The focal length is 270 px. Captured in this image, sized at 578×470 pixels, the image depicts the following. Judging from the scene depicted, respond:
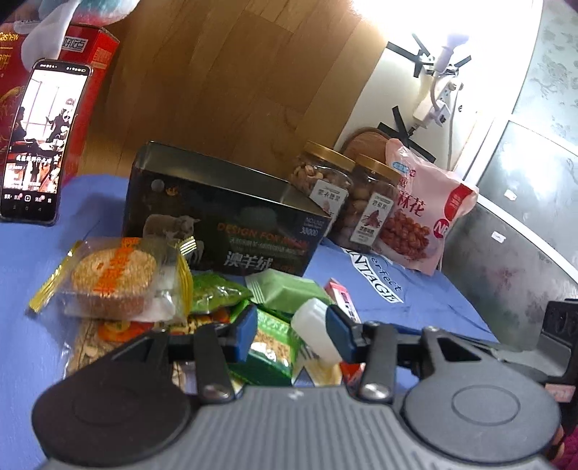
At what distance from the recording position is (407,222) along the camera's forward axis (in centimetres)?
49.9

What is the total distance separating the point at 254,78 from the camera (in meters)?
0.34

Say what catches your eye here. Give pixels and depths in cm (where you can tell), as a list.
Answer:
- red box [93,54]
- wooden panel [235,72]: 32.9 cm

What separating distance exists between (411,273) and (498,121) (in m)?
0.53

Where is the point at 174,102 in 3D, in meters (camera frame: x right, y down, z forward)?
(-0.177, -0.212, 0.321)

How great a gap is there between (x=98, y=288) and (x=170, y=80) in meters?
0.32

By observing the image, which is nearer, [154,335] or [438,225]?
[154,335]

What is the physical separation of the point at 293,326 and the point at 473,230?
640mm

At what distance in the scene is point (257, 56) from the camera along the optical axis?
32.4 cm

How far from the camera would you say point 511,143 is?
510 mm

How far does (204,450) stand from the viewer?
40 millimetres

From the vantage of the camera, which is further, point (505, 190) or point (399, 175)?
point (505, 190)

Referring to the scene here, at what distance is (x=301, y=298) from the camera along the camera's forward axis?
235 mm

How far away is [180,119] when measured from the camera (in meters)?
0.34

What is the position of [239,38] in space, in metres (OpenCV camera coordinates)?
(-0.082, -0.305, 0.295)

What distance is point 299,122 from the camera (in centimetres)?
42.1

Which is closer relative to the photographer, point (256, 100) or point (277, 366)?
point (277, 366)

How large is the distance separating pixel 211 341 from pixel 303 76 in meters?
0.42
